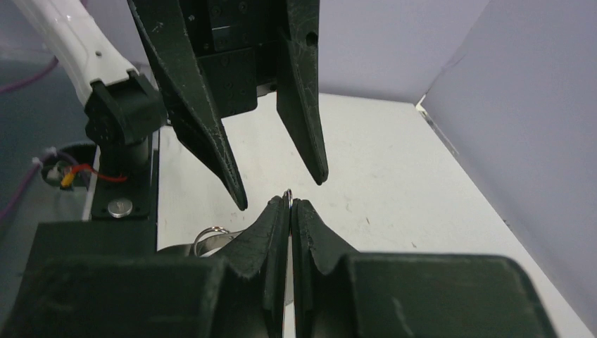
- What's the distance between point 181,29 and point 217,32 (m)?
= 0.026
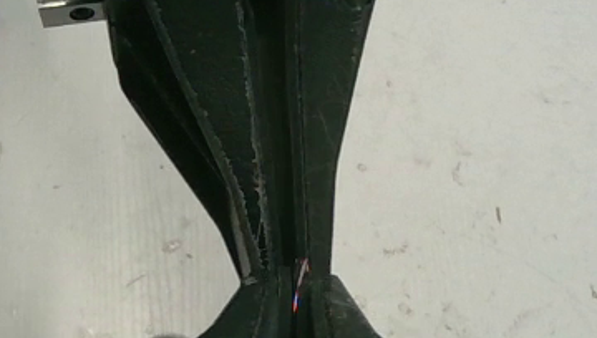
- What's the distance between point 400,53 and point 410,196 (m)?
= 0.118
